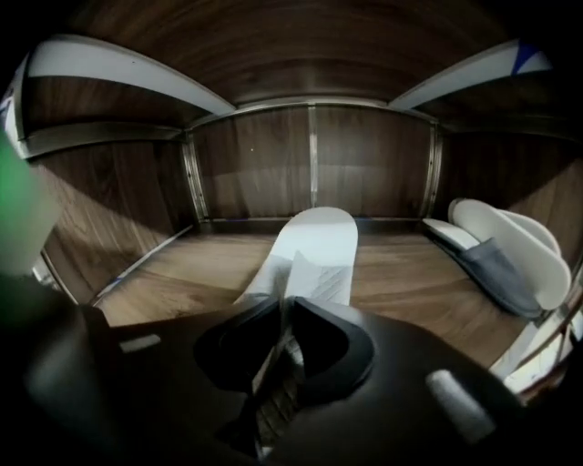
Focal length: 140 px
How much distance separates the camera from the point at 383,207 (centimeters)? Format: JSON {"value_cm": 33.5}
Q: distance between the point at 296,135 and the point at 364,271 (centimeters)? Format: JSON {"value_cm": 32.5}
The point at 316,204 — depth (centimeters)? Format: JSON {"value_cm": 36.1}
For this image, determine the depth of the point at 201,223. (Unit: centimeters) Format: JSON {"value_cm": 39.7}
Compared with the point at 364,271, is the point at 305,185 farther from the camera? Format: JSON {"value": true}
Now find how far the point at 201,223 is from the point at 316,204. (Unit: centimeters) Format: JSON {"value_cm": 35.8}
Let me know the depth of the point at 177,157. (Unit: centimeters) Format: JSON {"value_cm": 30.7}
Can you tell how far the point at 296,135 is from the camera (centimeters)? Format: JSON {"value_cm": 29.6}
